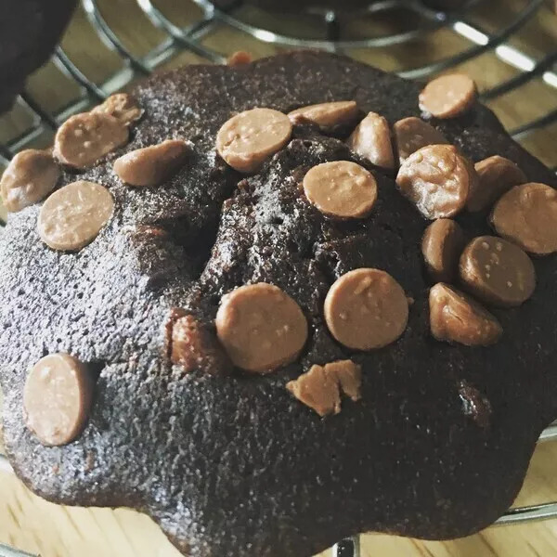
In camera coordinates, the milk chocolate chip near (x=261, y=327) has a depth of 12 cm.
